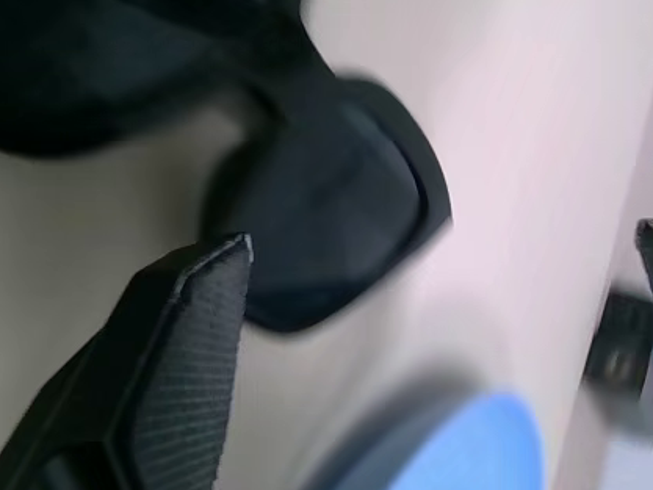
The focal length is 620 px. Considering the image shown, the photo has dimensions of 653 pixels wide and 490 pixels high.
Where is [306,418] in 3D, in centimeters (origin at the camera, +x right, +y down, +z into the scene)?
(-0.5, 4.4, 16.1)

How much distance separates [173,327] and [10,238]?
40 millimetres

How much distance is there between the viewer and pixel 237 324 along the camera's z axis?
0.09 m

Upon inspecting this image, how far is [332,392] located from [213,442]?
0.290 feet

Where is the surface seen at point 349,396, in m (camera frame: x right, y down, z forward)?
(0.007, 0.043, 0.177)

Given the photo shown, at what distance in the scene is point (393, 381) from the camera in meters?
0.20

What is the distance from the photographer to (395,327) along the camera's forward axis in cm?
19.2

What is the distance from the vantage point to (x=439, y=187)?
7.49 inches

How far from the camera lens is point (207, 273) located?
81 millimetres

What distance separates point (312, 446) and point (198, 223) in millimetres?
79

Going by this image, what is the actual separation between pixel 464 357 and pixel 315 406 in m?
0.09

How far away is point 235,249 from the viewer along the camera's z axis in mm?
92

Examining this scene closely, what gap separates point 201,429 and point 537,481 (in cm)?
23.0

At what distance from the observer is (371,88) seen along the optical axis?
0.15 metres

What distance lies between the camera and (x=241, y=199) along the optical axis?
121 mm

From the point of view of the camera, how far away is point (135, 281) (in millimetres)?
77

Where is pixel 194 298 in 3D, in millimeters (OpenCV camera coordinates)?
(-16, 6, 76)

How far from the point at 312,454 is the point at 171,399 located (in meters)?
0.11
